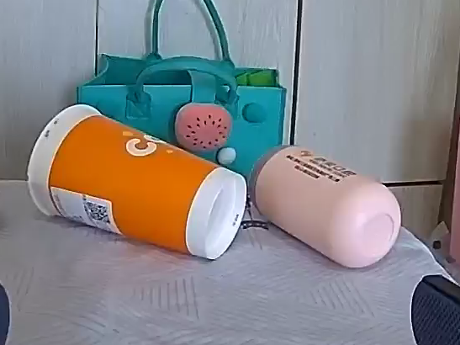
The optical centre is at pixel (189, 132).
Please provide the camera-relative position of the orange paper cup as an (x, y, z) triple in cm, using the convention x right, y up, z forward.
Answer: (-7.2, -2.0, 40.9)
